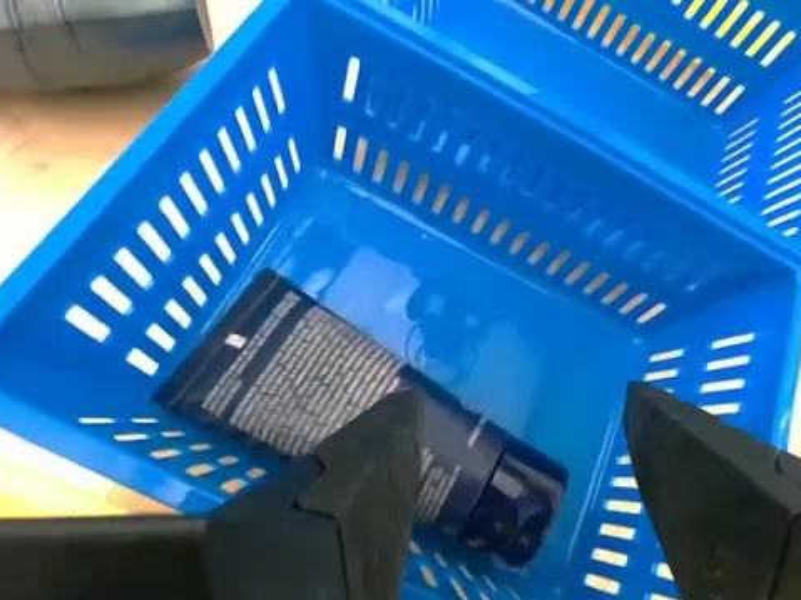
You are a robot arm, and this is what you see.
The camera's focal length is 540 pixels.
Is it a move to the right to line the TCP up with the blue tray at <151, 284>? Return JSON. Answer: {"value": false}
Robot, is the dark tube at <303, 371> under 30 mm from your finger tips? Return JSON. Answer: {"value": false}
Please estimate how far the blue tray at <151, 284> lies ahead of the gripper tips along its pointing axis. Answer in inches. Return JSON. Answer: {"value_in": 0.6}
